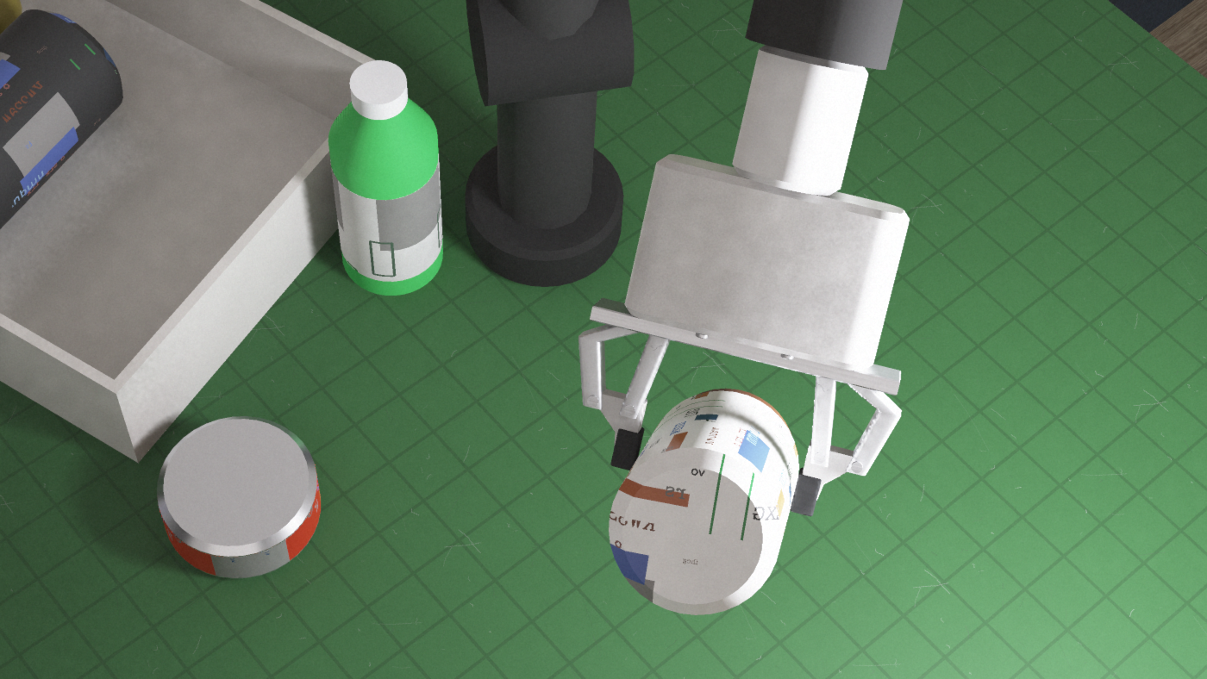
depth reading for the jar at x=706, y=503	74.6 centimetres.
the can at x=239, y=497 distance from viewpoint	108.0 centimetres.
the bottle at x=386, y=183 vs the surface at x=1013, y=78 farther	The surface at x=1013, y=78.
spatial distance the bottle at x=386, y=183 to the surface at x=265, y=525	19.4 centimetres.
the surface at x=265, y=525 depth estimate	107.2 centimetres.
distance between the can at x=239, y=497 and the jar at x=706, y=503	40.7 centimetres.
distance between the surface at x=111, y=356 and the surface at x=1013, y=78	58.8 centimetres.
spatial distance the surface at x=252, y=53 to the surface at x=118, y=212	12.9 centimetres.
